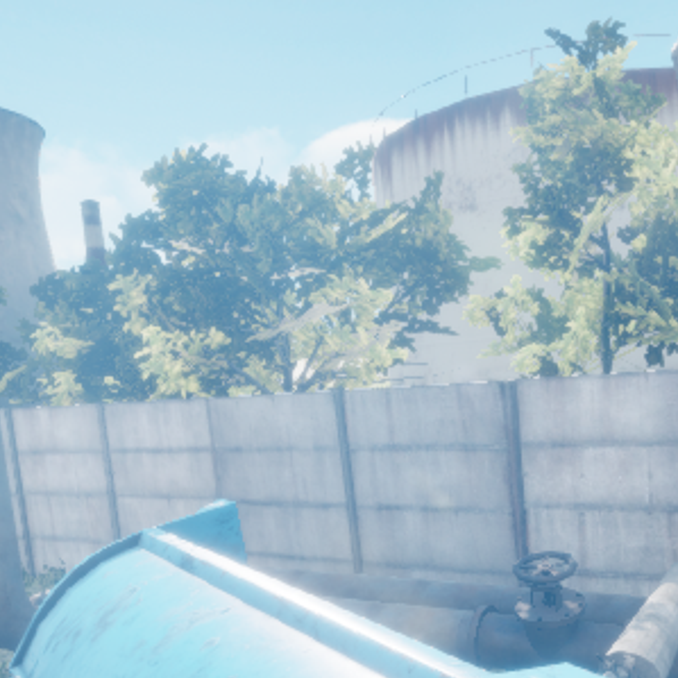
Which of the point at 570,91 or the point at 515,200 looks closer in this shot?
the point at 570,91

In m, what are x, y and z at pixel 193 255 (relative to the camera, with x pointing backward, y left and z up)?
(-17.27, 3.06, 1.71)

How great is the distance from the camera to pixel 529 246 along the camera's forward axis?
51.9ft

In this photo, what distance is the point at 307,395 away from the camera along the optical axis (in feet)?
39.6

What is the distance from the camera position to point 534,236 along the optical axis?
1608 cm

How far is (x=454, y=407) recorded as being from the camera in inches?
414

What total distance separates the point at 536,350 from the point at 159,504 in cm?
818

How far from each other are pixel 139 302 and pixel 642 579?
1267cm

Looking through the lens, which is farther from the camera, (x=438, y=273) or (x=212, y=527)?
(x=438, y=273)

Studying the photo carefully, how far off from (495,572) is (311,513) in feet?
11.1

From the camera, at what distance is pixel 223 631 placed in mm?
4030

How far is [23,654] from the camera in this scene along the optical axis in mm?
5698

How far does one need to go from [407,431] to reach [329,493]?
1.87 metres

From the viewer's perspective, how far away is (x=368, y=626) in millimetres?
3364

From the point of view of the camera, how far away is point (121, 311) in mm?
17304

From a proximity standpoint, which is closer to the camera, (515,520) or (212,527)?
(212,527)

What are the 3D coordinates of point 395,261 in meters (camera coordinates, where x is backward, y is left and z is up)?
(-15.99, -1.31, 1.57)

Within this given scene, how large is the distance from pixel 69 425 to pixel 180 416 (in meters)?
3.14

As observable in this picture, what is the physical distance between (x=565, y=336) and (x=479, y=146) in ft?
218

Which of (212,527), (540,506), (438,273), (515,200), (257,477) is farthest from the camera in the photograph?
(515,200)

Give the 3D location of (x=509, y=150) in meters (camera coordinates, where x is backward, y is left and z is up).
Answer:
(-75.66, -17.73, 18.73)

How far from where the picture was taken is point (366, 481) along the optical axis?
11480 millimetres

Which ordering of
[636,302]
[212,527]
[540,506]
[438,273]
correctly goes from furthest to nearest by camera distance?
[438,273] > [636,302] > [540,506] > [212,527]
